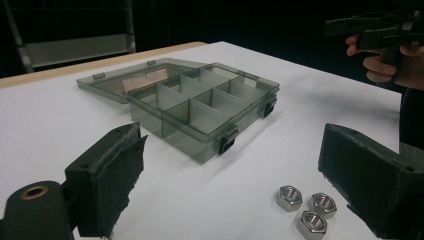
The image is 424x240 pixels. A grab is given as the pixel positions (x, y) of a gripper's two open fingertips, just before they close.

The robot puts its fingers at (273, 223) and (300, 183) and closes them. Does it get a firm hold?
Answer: Yes

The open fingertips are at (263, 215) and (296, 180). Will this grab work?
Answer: Yes

